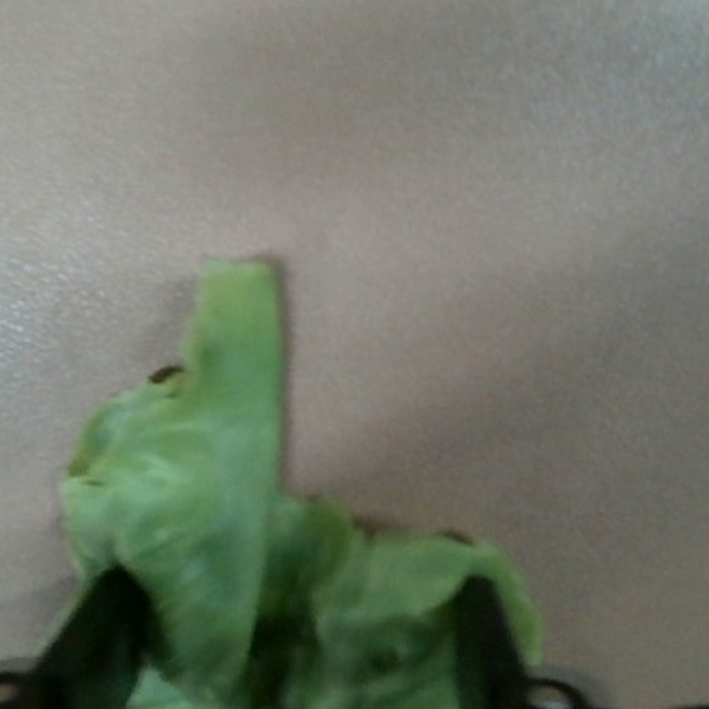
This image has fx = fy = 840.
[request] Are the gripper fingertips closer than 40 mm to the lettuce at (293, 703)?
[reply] yes
